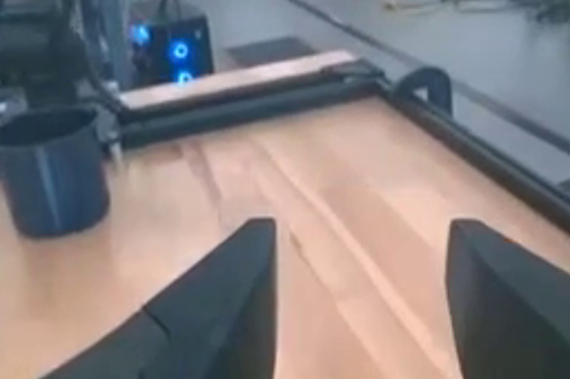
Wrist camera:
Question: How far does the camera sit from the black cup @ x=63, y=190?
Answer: approx. 61.6 centimeters

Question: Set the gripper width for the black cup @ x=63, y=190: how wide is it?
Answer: approx. 8.2 centimeters

